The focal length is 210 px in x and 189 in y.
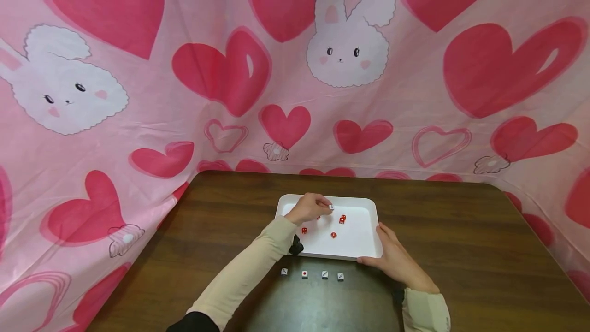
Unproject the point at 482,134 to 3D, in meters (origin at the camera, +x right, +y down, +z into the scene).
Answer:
(0.489, -0.089, 0.561)

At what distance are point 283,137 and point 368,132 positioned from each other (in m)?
0.237

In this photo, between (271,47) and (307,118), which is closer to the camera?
(271,47)

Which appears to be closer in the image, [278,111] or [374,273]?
[374,273]

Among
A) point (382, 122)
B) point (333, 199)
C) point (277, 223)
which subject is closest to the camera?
point (277, 223)

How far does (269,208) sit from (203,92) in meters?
0.387

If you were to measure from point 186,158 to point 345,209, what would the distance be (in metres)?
0.480

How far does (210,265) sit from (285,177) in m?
0.362

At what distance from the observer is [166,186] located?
60.6 cm

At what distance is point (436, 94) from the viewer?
48.6 cm

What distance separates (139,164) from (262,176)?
36.5 centimetres

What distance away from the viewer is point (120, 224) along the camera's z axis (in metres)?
0.472

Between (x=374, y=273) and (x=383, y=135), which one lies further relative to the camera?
(x=383, y=135)

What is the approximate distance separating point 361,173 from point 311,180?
0.166 meters

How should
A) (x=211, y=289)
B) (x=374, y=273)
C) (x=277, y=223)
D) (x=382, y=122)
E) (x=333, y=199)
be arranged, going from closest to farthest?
(x=211, y=289), (x=277, y=223), (x=374, y=273), (x=382, y=122), (x=333, y=199)

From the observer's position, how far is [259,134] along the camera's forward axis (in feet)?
2.126

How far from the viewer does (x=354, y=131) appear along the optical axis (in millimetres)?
575

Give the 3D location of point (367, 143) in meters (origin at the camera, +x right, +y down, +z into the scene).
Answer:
(0.202, -0.067, 0.605)

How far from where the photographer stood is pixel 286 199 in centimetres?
61.8

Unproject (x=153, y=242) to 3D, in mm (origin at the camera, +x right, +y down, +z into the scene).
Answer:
(-395, 240, 592)

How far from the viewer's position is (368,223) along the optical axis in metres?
0.577

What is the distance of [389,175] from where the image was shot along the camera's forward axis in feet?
2.250

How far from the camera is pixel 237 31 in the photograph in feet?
1.445
